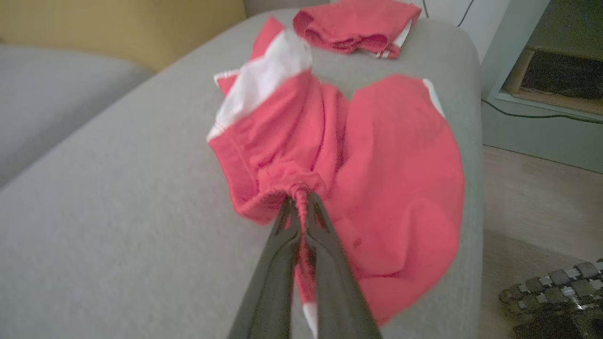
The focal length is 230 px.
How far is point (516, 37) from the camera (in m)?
0.535
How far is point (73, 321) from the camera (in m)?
0.137
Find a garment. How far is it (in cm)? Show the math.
Pixel: (344, 26)
Edges: (294, 18), (409, 31)
Apparent size = √((409 - 294)² + (31 - 18)²) = 116 px
Physical size ≈ 18.4 cm
Distance from the camera = focal length × physical size / apparent size = 230 × 18.4 / 116 = 36.5 cm
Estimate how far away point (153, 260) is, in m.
0.160
